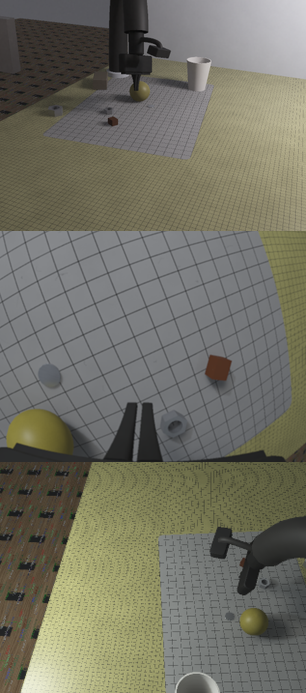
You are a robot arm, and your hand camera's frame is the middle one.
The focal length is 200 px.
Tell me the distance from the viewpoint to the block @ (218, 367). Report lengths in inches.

7.7 inches

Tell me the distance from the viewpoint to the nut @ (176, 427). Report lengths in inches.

8.3 inches

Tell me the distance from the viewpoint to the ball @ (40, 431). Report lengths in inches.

5.2 inches

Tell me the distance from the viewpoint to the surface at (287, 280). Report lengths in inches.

8.6 inches

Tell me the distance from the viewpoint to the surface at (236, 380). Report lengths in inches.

8.9 inches

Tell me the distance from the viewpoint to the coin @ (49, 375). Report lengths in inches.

6.8 inches

